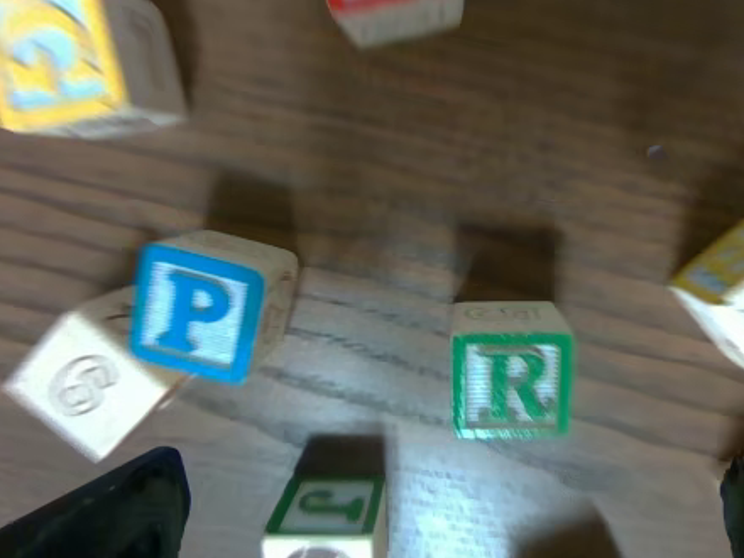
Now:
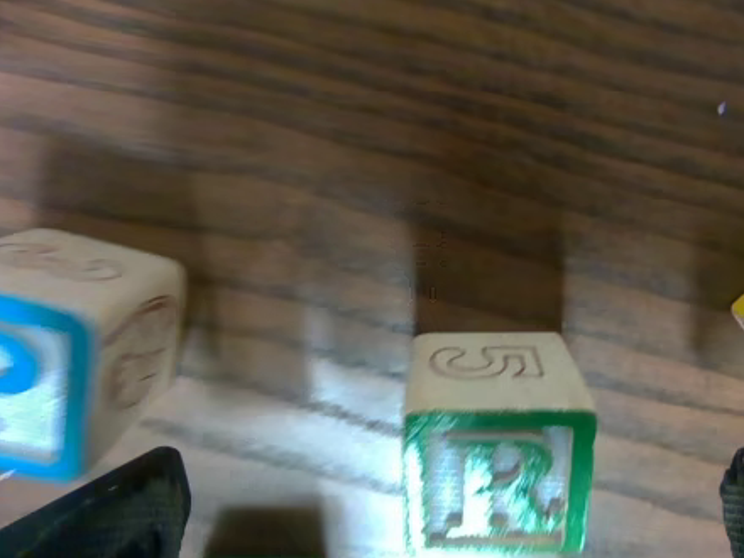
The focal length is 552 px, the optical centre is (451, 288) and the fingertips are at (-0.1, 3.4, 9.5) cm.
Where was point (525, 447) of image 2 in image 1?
[528, 359]
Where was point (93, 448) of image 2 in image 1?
[252, 363]
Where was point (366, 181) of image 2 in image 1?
[423, 198]
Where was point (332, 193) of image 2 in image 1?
[400, 206]
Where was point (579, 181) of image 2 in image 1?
[563, 198]
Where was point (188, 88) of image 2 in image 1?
[310, 140]
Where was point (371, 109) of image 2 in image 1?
[428, 152]
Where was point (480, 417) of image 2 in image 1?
[500, 338]
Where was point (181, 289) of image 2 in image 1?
[296, 270]
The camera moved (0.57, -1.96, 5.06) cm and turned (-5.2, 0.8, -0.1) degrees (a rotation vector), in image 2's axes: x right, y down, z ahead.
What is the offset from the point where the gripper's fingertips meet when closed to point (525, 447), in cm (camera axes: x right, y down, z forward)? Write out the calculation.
In image 1: (528, 359)
Lens distortion: small
With the camera's turn undone = (528, 359) rotated by (5.2, -0.8, 0.1) degrees = (520, 309)
Parallax in y = 309 - 447 = -138 px
Pixels from centre = 309 - 288 = 21 px
Depth = (focal length * move down - pixels from centre * move ahead) / parallax = (552 * (-1.96) - 21 * 5.06) / (-138) = (-1081.92 - 106.26) / (-138) = -1188.18 / (-138) = 8.6 cm
Right of the camera = (x - centre x) * depth / focal length = (525 - 451) * 8.6 / 552 = 1.2 cm
Down from the camera = (y - centre y) * depth / focal length = (447 - 288) * 8.6 / 552 = 2.5 cm
Offset = (right, down, depth) - fingertips = (1.2, 2.5, 8.6) - (-0.1, 3.4, 9.5) = (1.3, -0.9, -0.9) cm
Between the fingers? maybe
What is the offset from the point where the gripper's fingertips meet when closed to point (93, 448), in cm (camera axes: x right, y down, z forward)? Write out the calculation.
In image 1: (252, 363)
Lens distortion: small
With the camera's turn undone = (252, 363) rotated by (5.2, -0.8, 0.1) degrees = (245, 312)
Parallax in x = 245 - 93 = 152 px
Pixels from centre = 245 - 451 = -206 px
Depth = (focal length * move right - pixels from centre * move ahead) / parallax = (552 * 0.57 - (-206) * 5.06) / 152 = (314.64 - (-1042.36)) / 152 = 1357 / 152 = 8.9 cm
Right of the camera = (x - centre x) * depth / focal length = (93 - 451) * 8.9 / 552 = -5.8 cm
Down from the camera = (y - centre y) * depth / focal length = (448 - 288) * 8.9 / 552 = 2.6 cm
Offset = (right, down, depth) - fingertips = (-5.8, 2.6, 8.9) - (-0.1, 3.4, 9.5) = (-5.7, -0.8, -0.6) cm
Between the fingers? no
